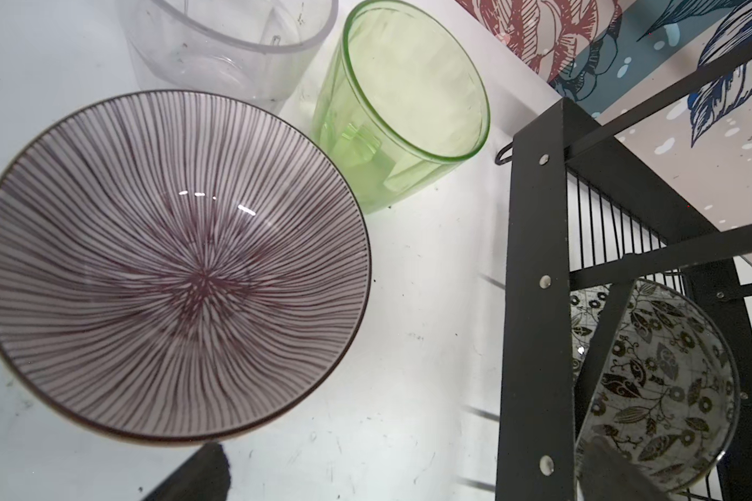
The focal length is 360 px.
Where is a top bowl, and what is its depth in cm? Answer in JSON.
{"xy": [172, 262], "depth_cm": 15.0}
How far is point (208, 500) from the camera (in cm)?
8.6
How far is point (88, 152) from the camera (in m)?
0.118
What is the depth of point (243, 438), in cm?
16.8
